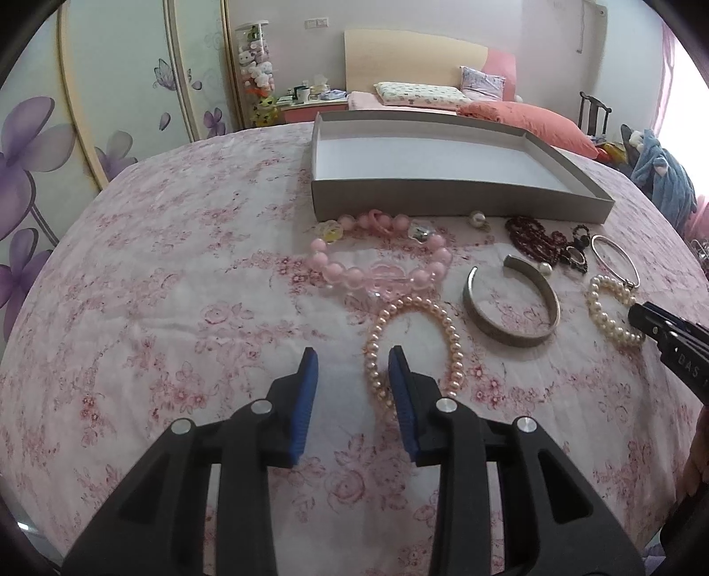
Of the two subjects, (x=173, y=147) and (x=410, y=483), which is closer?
(x=410, y=483)

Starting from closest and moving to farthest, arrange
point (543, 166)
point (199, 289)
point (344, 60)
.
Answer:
point (199, 289), point (543, 166), point (344, 60)

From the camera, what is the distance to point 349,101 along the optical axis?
5.034 feet

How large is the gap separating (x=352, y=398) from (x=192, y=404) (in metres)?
0.081

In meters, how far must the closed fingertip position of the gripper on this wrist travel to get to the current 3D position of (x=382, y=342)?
0.017

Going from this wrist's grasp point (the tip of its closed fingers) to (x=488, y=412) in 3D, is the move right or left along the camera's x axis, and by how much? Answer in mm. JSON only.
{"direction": "right", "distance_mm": 63}

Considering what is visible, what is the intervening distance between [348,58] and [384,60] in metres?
0.272

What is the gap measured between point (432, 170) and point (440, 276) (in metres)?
0.149

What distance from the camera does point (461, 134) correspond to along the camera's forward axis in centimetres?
31.8

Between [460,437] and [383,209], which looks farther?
[383,209]

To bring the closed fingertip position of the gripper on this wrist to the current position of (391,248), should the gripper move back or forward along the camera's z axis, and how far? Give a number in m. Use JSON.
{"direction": "forward", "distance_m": 0.046}

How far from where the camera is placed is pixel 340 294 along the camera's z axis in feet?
0.502

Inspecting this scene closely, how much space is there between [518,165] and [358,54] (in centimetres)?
196.2

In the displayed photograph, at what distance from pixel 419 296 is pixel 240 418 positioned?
11.4cm

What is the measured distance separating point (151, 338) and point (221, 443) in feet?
0.381

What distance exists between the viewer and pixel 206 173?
270 millimetres

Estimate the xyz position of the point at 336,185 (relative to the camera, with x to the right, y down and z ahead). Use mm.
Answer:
(-11, -68, 171)

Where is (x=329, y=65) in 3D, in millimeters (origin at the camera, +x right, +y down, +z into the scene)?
(-183, -1697, 1550)

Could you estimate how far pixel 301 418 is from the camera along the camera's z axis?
7.2 centimetres

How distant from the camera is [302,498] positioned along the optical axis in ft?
0.281

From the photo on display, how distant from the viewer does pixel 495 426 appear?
0.068 m

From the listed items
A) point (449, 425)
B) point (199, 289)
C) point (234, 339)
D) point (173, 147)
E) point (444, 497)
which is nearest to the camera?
point (444, 497)

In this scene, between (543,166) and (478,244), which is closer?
(478,244)

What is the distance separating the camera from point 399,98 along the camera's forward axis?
141.5cm

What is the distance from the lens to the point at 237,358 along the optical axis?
12.7 cm

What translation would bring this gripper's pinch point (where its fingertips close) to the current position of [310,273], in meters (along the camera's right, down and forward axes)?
(-0.026, -0.044, 0.033)

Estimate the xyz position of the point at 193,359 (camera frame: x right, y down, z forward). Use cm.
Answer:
(-8.6, 3.8, 12.6)
